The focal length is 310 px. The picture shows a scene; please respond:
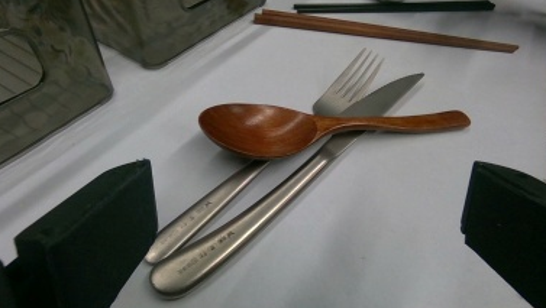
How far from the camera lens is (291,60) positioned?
250mm

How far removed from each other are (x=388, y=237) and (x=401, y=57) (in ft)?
0.576

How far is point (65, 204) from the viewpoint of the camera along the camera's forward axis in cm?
6.2

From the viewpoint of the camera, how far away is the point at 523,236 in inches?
2.58

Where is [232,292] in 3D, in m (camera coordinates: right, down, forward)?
(-0.017, 0.059, 0.135)

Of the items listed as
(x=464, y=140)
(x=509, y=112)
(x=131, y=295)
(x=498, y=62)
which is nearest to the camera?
(x=131, y=295)

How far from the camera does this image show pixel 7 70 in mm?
167

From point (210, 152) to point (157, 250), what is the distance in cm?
6.3

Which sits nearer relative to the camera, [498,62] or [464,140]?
[464,140]

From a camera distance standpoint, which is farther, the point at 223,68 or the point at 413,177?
the point at 223,68

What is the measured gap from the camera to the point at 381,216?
0.165 m

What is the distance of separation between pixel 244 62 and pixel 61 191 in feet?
0.483

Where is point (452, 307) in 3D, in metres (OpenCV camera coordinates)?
(0.080, 0.068, 0.138)

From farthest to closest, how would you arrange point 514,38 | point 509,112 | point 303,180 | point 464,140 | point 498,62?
point 514,38, point 498,62, point 509,112, point 464,140, point 303,180

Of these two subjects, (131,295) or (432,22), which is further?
(432,22)

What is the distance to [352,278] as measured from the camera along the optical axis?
14.3 centimetres

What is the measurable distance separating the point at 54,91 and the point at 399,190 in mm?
196

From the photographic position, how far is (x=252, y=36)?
266 mm

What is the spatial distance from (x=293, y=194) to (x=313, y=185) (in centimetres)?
1.4

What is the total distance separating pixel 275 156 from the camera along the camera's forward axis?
0.526ft

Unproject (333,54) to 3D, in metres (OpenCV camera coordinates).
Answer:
(0.051, -0.084, 0.261)

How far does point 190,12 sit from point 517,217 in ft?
0.740

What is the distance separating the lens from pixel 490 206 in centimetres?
7.3
